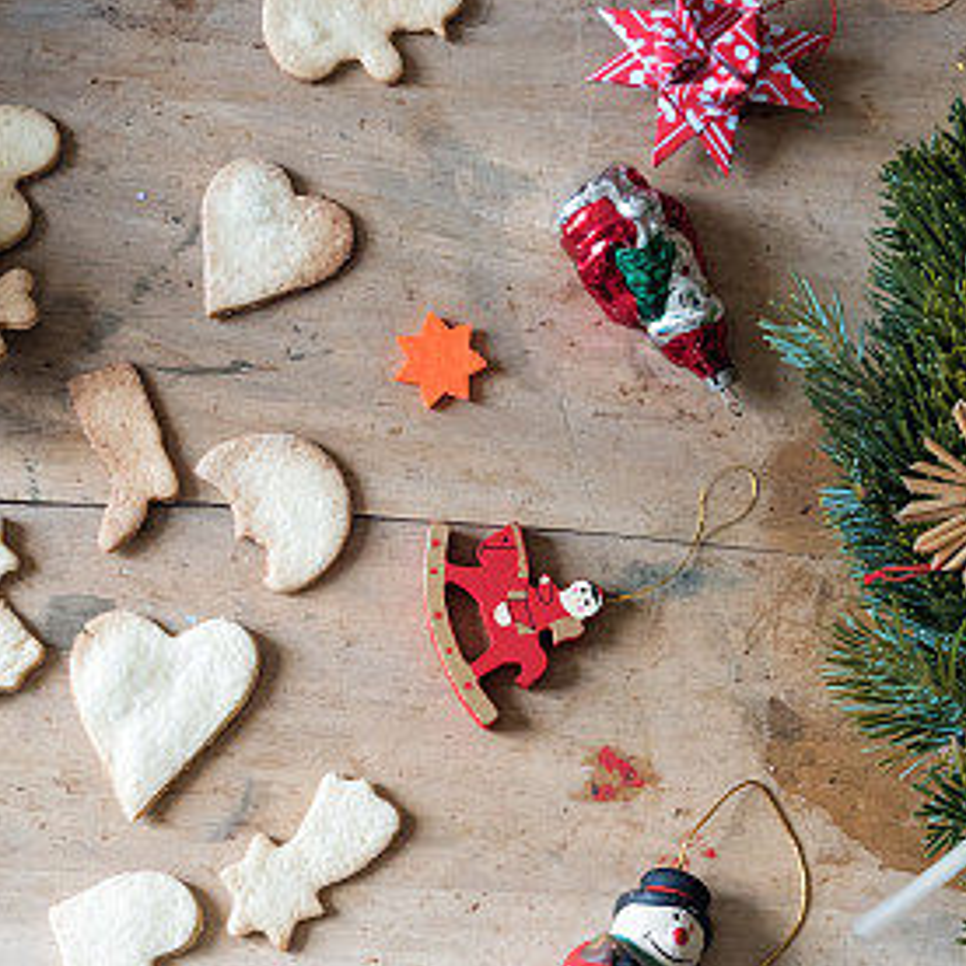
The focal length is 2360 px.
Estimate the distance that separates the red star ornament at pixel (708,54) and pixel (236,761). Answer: about 25.1 centimetres
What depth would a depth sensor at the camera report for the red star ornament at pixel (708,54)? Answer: about 69.7 centimetres
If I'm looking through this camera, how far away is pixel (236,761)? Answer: about 69.5 centimetres
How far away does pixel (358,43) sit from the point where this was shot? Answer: about 71.4 centimetres
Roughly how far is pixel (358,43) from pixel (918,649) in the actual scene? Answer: about 25.8 centimetres
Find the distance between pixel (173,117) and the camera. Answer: about 71.4 centimetres
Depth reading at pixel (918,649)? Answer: about 62.3 centimetres
